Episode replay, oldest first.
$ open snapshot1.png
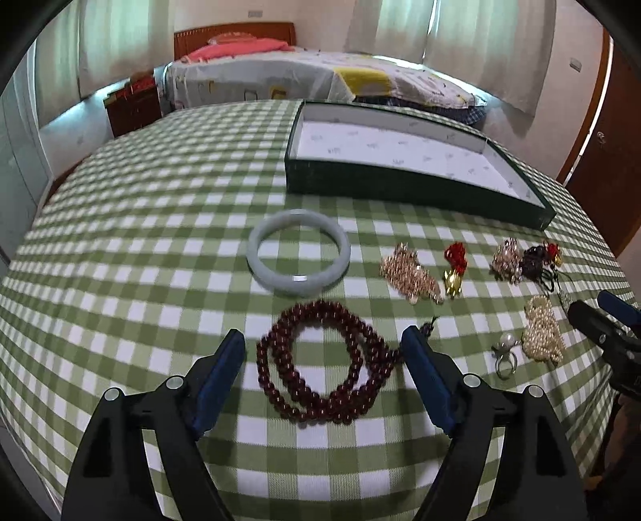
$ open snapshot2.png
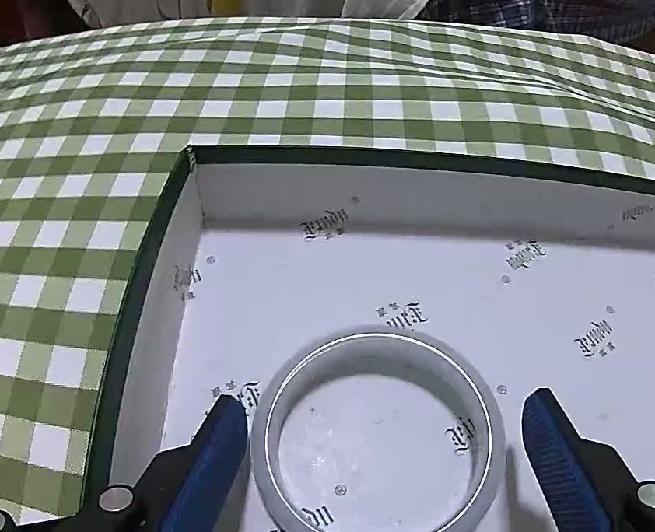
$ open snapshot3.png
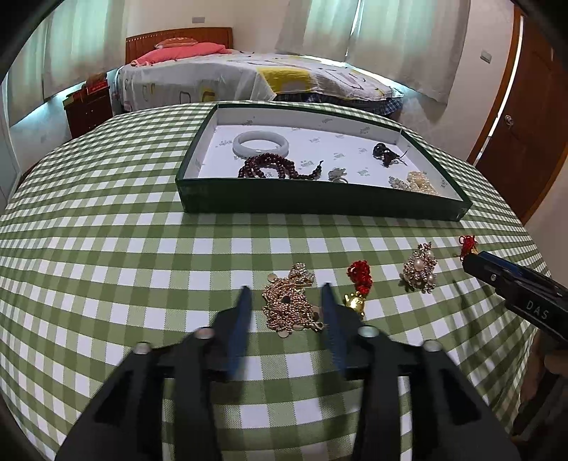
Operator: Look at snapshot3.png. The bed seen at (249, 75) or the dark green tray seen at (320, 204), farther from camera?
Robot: The bed.
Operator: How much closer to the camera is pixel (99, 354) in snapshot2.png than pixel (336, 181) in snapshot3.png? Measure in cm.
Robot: 7.7 cm.
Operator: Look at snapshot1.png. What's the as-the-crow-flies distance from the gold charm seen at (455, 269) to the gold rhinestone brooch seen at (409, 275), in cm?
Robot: 4.0 cm.
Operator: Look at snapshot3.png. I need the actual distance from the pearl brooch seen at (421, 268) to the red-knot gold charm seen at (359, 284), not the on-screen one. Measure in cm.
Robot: 5.6 cm.
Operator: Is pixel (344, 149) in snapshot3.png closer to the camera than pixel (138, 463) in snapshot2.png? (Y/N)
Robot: N.
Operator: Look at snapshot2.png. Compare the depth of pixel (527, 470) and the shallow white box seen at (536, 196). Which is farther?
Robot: The shallow white box seen at (536, 196).
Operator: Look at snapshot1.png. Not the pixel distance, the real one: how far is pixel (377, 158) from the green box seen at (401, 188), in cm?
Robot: 8.7 cm.
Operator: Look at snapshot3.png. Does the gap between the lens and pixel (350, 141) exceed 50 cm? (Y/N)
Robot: N.
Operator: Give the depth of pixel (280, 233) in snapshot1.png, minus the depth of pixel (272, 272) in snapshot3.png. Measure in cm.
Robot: 2.9 cm.
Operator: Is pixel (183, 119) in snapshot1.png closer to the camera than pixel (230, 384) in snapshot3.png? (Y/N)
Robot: N.
